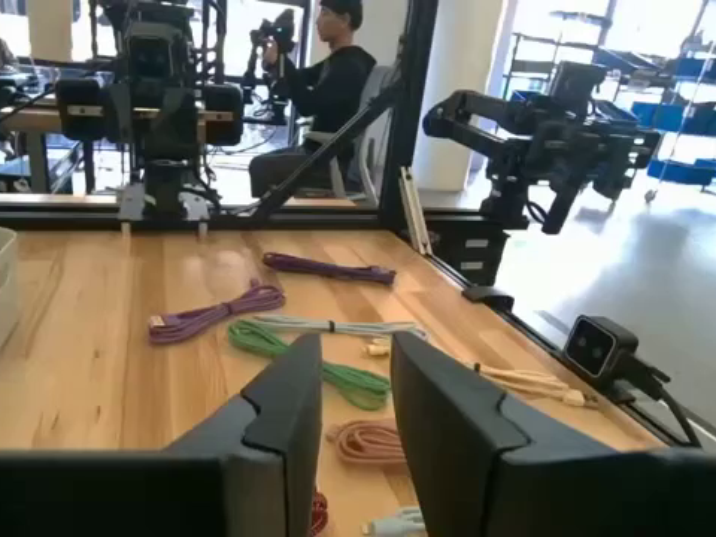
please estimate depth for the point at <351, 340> about 18.3 in
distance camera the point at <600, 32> about 172.9 in
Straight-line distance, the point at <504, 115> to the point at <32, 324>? about 29.7 in
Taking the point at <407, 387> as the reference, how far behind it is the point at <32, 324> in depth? about 12.6 in
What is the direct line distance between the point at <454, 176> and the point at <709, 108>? about 87.2 in
